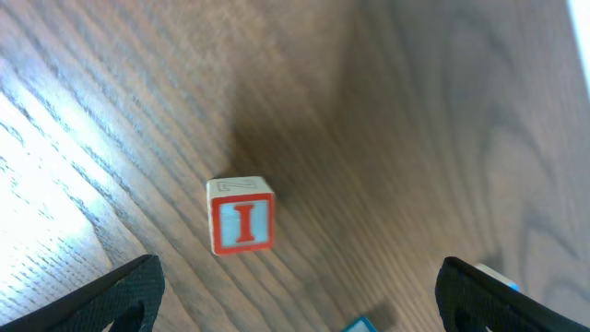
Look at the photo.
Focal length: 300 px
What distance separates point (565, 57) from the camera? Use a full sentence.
From where the picture was taken, point (565, 57) is about 9.1 inches away.
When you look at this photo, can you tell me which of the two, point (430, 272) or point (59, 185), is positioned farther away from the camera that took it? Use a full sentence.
In terms of distance to the camera, between point (430, 272) and point (59, 185) the larger belongs to point (430, 272).
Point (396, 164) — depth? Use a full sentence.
Point (396, 164) lies at roughly 8.0 inches from the camera.
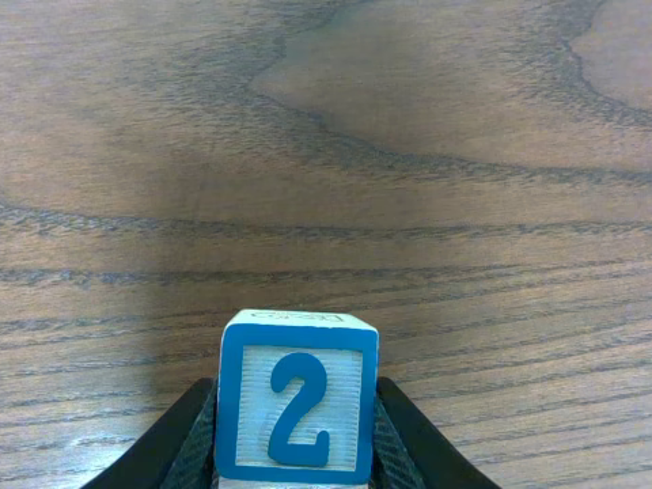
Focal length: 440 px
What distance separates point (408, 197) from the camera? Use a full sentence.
From where the picture was taken, point (408, 197) is about 4.8 inches away.
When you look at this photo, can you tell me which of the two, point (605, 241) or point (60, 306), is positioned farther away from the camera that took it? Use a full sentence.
In terms of distance to the camera, between point (605, 241) and point (60, 306) the larger belongs to point (605, 241).
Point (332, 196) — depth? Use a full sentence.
Point (332, 196) lies at roughly 4.7 inches from the camera.
